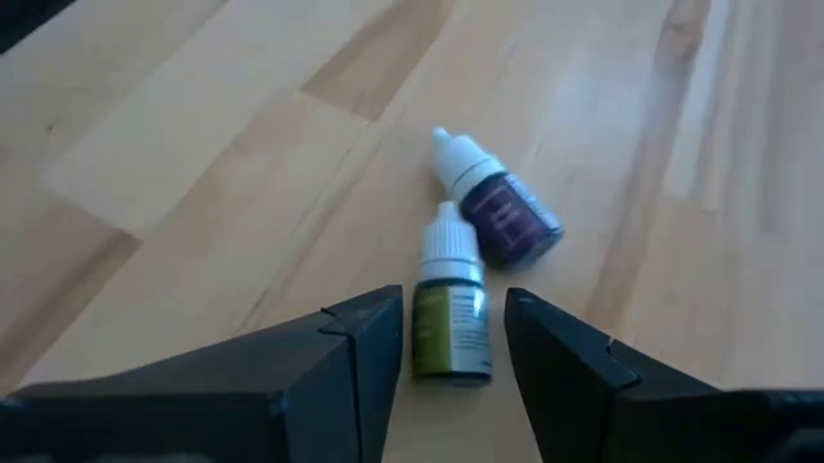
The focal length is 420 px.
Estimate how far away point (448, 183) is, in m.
0.118
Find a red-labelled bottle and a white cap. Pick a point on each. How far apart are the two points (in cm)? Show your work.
Red-labelled bottle: at (519, 229), depth ≈ 10.7 cm
White cap: at (451, 261), depth ≈ 10.4 cm
Offset in the image plane ≈ 2.0 cm
Depth offset = 10.7 − 10.4 = 0.3 cm
Total distance = √(offset in the image plane² + depth offset²) = √(2.0² + 0.3²) = 2.0 cm
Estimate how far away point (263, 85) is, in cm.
14.5
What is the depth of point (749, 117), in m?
0.150
